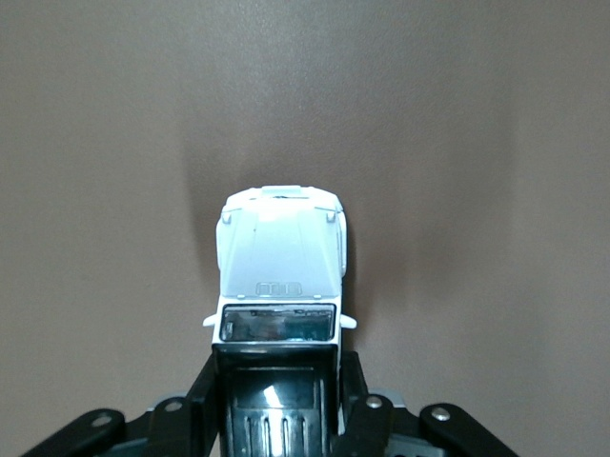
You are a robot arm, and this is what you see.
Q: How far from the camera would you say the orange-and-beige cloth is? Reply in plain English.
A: I can't answer that: there isn't an orange-and-beige cloth in the photo.
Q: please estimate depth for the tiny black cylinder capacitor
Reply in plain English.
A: I can't see the tiny black cylinder capacitor here.
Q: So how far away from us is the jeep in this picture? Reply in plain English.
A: The jeep lies at roughly 14.3 centimetres from the camera.
